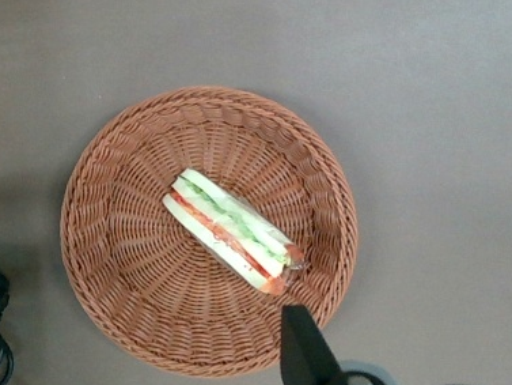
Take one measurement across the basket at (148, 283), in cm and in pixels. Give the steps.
True size: about 29.1 cm
Edge pixels: (91, 318), (322, 142)
Size in the image = sqrt((322 - 91)^2 + (318 - 142)^2) = 290 px
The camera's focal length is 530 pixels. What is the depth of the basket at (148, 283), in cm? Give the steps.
Distance from the camera = focal length * true size / size in the image = 530 * 29.1 / 290 = 53.2 cm
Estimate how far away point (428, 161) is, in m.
0.555
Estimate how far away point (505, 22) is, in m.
0.539
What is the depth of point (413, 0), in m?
0.543
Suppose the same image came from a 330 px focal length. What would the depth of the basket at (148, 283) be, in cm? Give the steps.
Distance from the camera = focal length * true size / size in the image = 330 * 29.1 / 290 = 33.1 cm
